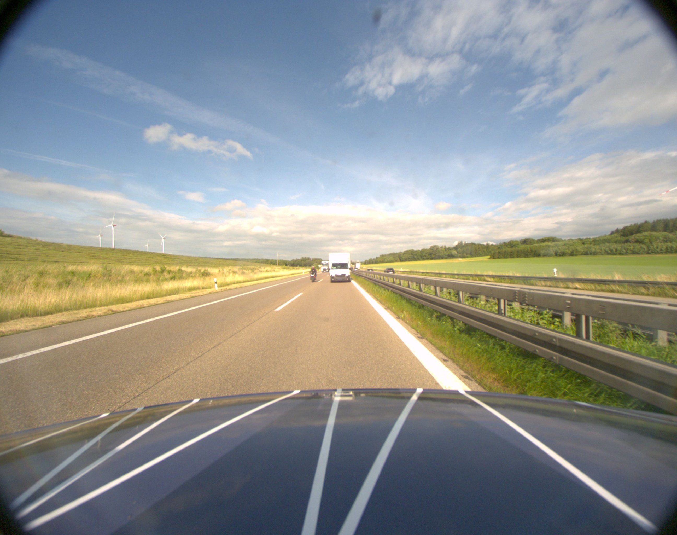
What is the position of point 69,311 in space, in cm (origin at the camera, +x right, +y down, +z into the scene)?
(-1241, 188, 1092)

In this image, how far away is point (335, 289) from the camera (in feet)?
57.9

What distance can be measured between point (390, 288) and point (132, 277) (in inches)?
1225

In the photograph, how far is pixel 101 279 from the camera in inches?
1006

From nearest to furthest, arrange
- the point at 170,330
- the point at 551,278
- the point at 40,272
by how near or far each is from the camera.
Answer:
the point at 170,330 → the point at 551,278 → the point at 40,272

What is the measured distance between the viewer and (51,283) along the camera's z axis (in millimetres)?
20149

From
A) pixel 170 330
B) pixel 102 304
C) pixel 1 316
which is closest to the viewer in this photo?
pixel 170 330

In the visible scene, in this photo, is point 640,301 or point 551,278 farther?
point 551,278

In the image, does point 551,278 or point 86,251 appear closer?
point 551,278

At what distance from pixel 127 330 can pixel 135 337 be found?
1255mm

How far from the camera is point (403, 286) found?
1086 cm

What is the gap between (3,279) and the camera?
59.0ft

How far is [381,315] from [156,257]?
252 ft

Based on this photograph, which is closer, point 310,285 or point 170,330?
point 170,330

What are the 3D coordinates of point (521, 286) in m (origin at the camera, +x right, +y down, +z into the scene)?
(14.78, 1.35, 19.29)

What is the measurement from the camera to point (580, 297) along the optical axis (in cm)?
1239

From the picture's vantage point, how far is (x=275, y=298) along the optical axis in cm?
1310

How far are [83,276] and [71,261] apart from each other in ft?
63.8

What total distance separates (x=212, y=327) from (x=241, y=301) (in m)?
5.76

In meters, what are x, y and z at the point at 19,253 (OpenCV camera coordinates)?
(-45.70, -2.37, 33.94)

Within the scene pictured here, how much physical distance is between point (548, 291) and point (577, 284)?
2.68 m

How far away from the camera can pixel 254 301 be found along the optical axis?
12.4m

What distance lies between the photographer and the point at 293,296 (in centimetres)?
1379
